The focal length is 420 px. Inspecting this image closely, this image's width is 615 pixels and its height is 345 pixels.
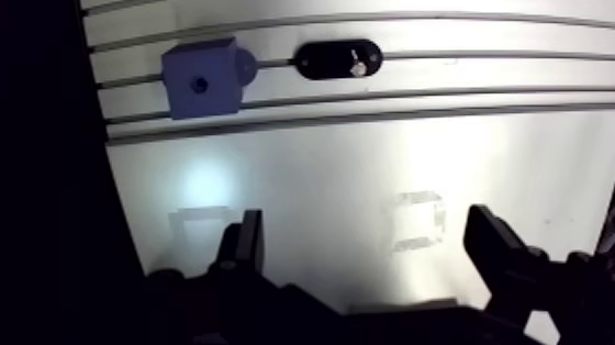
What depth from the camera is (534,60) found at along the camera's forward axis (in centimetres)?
50.4

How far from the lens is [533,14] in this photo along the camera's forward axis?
476 mm

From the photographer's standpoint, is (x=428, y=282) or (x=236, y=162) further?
(x=428, y=282)

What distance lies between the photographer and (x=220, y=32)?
0.48 metres

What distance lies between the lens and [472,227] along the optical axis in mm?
163

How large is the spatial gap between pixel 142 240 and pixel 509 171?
1.791 ft

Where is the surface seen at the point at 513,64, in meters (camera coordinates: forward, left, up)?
(0.506, -0.278, 0.144)

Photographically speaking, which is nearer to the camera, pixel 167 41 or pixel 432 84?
pixel 167 41

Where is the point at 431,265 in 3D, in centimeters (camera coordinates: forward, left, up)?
(63.0, -19.4, -14.5)

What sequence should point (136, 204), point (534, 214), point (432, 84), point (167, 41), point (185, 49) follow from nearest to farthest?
point (185, 49) → point (167, 41) → point (432, 84) → point (136, 204) → point (534, 214)

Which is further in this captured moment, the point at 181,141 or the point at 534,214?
the point at 534,214

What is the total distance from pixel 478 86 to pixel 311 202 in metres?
0.28

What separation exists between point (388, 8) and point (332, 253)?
34.8 cm

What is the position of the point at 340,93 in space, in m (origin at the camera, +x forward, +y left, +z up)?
(0.519, -0.042, 0.098)

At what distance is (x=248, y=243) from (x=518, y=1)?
19.98 inches

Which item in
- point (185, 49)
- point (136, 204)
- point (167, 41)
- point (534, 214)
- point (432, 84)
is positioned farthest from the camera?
point (534, 214)

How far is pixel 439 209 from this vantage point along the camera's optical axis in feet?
1.92

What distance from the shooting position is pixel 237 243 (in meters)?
0.14

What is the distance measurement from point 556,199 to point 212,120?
1.756 feet

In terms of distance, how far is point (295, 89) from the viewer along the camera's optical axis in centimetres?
51.3

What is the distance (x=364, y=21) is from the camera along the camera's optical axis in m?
0.48

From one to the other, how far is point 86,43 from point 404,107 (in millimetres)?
420

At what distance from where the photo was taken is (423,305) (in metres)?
0.67
